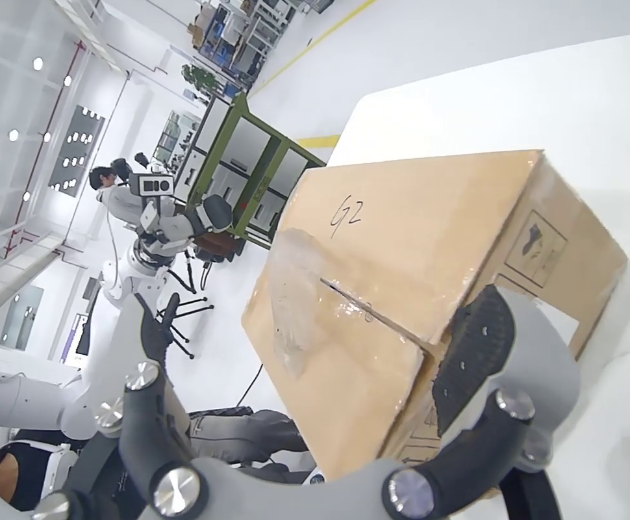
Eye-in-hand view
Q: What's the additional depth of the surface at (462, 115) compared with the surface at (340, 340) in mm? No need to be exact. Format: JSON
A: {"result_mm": 192}
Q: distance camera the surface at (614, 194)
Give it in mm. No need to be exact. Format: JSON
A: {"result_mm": 249}
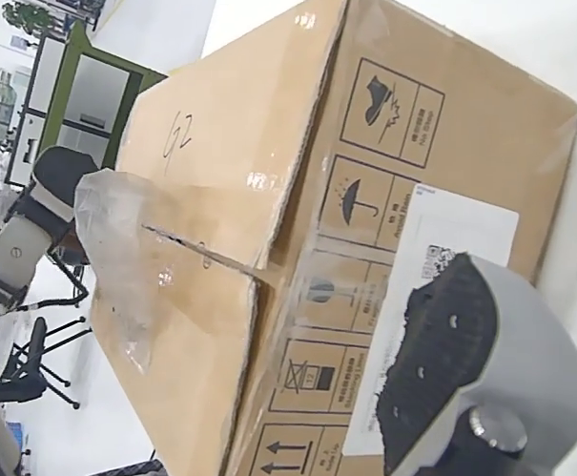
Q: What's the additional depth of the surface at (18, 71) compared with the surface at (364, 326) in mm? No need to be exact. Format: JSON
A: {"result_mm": 5009}
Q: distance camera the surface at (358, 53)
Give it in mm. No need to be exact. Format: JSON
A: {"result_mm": 176}
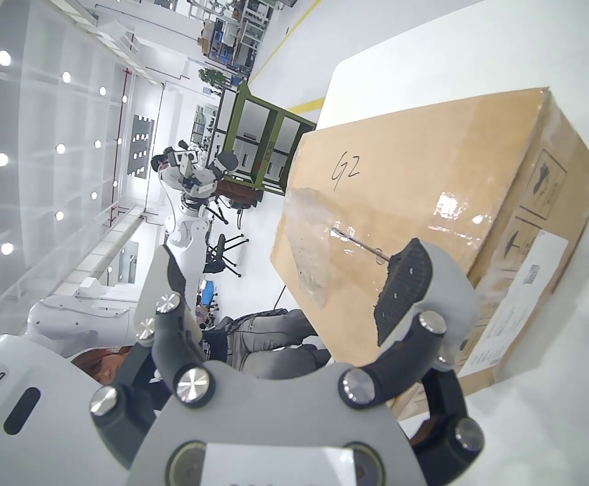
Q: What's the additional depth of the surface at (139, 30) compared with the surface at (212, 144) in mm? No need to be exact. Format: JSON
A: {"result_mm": 2209}
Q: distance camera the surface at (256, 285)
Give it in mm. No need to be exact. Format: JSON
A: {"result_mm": 2620}
